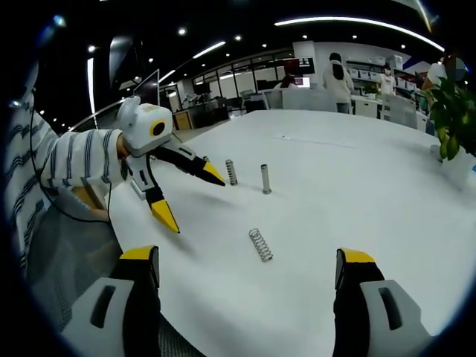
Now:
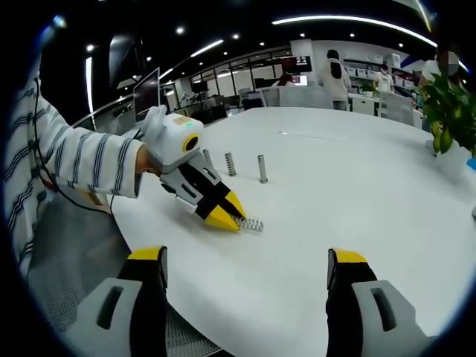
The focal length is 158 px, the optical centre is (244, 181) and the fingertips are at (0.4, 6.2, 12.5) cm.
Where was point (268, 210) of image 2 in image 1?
[272, 222]
